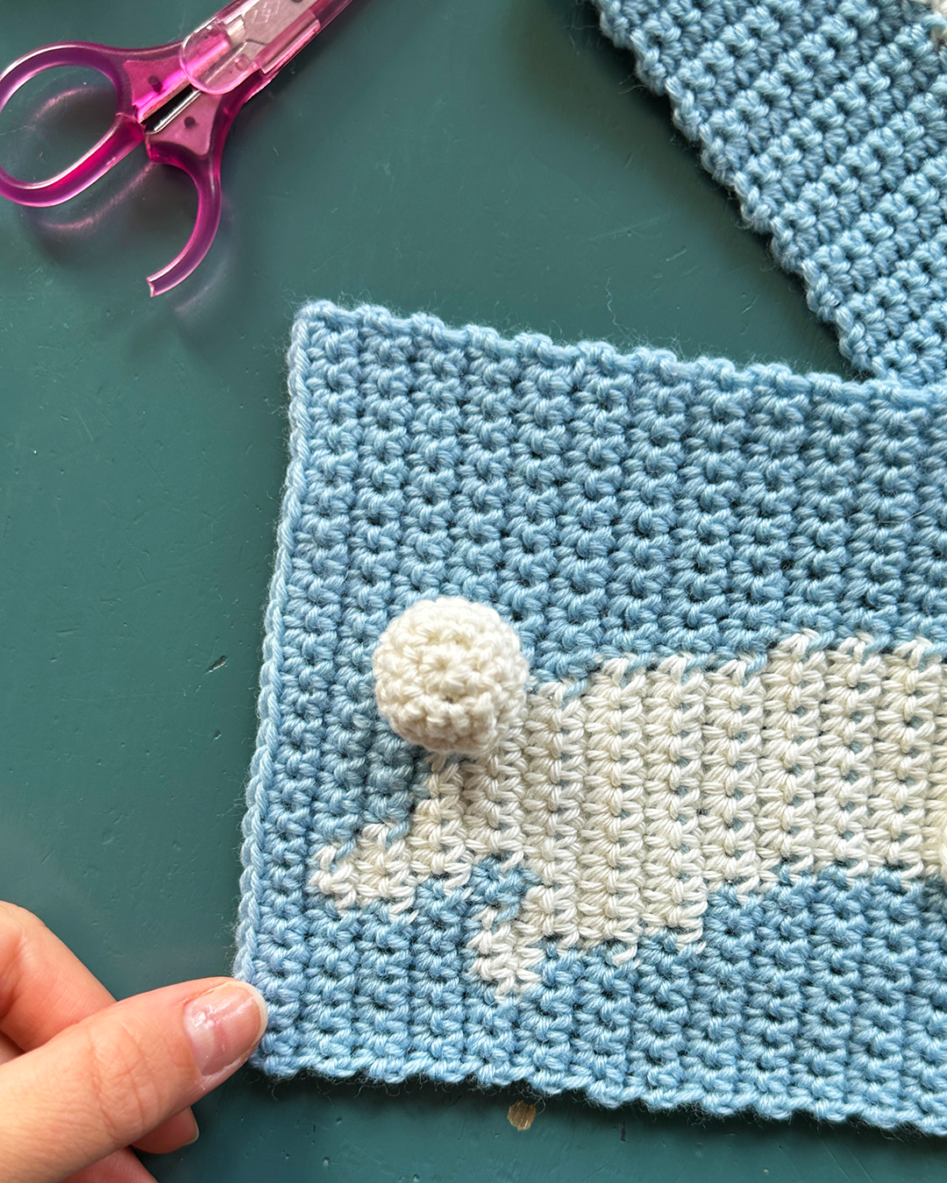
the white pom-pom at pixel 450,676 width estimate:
2.5 cm.
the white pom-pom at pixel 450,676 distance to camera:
18.3 cm.
